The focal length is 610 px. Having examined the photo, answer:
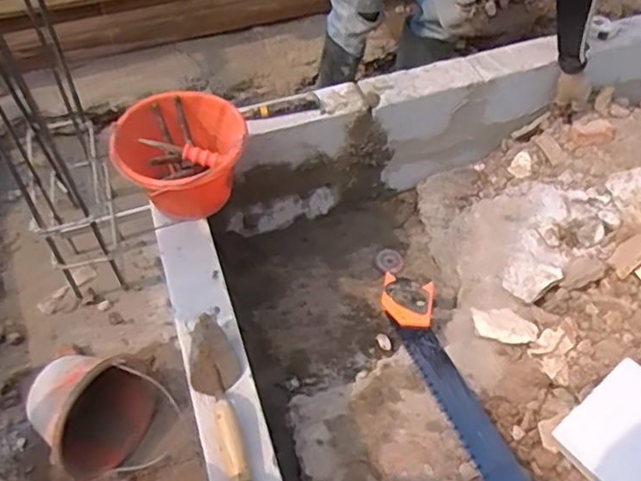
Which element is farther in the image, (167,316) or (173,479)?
(167,316)

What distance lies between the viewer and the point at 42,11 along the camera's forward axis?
144.9 cm

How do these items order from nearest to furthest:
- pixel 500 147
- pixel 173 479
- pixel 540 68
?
pixel 173 479 < pixel 540 68 < pixel 500 147

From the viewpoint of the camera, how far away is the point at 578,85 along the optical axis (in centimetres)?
136.0

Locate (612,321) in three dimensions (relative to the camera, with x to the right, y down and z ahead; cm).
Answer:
(54.2, 14.7, 114.7)

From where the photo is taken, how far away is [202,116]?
110.0 centimetres

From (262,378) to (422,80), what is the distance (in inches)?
28.94

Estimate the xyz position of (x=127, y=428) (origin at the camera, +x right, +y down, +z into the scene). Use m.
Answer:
(-0.388, 0.374, 1.259)

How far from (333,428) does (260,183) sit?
53.6cm

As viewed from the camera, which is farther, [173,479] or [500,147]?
[500,147]

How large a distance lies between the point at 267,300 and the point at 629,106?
98.9 cm

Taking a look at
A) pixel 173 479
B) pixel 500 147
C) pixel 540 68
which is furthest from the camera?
pixel 500 147

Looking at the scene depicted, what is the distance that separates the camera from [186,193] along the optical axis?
1.144 metres

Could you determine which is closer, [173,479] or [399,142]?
[173,479]

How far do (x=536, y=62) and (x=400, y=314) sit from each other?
0.662 meters

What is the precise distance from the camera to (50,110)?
1.638 m

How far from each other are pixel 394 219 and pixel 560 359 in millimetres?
514

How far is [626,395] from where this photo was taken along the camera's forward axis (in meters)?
0.950

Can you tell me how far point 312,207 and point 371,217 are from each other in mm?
155

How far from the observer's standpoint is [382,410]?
1.158 meters

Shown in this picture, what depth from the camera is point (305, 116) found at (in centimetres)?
127.2

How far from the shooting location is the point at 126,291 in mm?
1440

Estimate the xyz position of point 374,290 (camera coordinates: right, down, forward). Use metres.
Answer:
(0.130, 0.116, 1.466)
